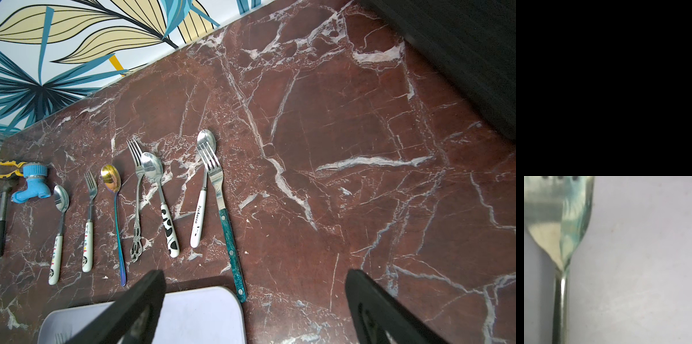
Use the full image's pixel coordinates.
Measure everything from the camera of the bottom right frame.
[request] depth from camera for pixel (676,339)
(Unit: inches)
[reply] Somewhere near 4 inches.
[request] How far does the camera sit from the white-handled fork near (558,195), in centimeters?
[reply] It's 7 centimeters away.
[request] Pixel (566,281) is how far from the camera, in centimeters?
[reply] It's about 7 centimeters away.
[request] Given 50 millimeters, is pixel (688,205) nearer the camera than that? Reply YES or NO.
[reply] NO.
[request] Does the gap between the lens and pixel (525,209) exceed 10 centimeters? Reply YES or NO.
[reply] NO.
